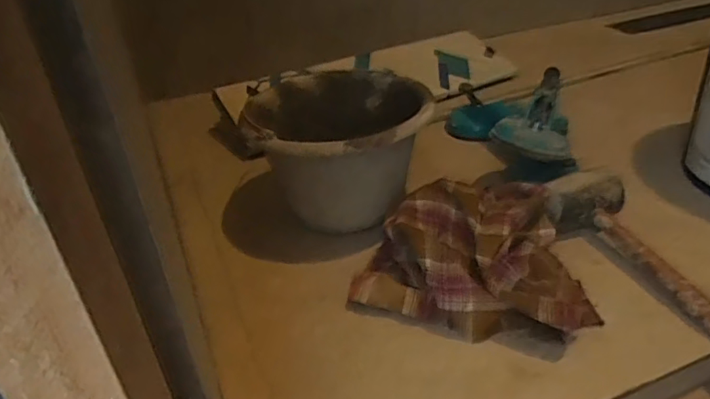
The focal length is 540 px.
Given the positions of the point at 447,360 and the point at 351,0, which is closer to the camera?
the point at 447,360

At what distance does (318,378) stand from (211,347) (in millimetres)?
129

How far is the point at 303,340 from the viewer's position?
59.9cm

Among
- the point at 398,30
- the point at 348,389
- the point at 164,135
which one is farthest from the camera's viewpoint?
the point at 398,30

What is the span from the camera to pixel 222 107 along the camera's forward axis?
1.012 meters

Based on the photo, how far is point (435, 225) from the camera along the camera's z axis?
2.054ft

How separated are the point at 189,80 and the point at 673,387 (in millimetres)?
1412

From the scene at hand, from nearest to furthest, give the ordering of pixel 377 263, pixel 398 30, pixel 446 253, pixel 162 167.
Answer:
pixel 446 253
pixel 377 263
pixel 162 167
pixel 398 30

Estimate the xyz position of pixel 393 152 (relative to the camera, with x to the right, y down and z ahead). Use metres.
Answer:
(0.048, -0.060, 0.683)

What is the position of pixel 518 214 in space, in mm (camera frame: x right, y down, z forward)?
(191, 17, 635)

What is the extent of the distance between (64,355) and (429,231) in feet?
1.692

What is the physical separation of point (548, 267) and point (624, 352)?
0.364 ft

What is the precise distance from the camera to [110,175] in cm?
15.5

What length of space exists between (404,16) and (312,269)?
1.215m

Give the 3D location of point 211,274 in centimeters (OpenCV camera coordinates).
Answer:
(-18.7, 9.7, 70.5)

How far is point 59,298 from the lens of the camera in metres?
0.118

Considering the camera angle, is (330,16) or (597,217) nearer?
(597,217)

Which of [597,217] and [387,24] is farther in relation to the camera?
[387,24]

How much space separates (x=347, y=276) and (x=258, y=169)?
12.18 inches

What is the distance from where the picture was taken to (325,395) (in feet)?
1.738

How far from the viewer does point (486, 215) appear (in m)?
0.658

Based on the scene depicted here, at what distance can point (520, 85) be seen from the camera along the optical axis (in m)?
1.113

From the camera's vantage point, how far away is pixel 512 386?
1.732 ft
